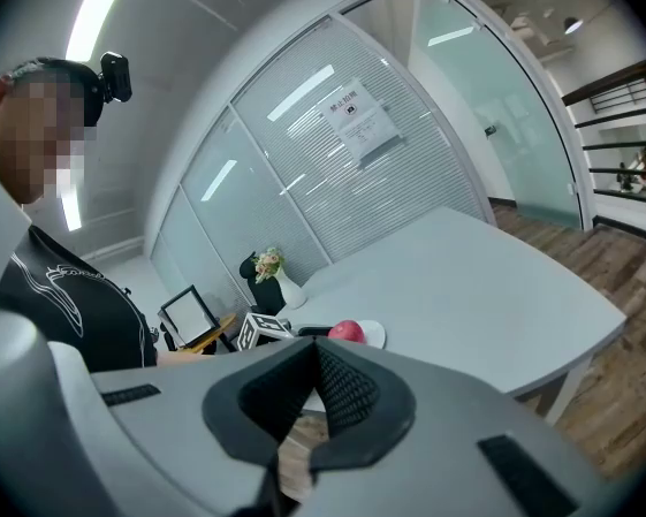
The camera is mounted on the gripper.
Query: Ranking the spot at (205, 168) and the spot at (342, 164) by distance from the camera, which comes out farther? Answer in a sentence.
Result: Ranking the spot at (205, 168) and the spot at (342, 164) by depth, the farther comes out as the spot at (205, 168).
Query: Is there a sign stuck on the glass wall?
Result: Yes, a white sign is stuck on the glass wall.
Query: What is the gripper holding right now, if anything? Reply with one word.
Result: Nothing
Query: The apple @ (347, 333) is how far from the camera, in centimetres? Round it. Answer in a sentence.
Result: The range from the camera to the apple @ (347, 333) is 33 cm.
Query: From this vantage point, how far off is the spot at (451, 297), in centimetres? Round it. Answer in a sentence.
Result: The spot at (451, 297) lies at roughly 32 cm from the camera.
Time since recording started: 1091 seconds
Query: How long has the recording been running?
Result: 1091 seconds
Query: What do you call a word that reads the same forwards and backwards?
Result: A word that reads the same in both directions is called a palindrome.
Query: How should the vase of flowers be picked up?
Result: Grip the body of the vase gently and keep it upright so that the flowers aren't crushed and it doesn't tip over.
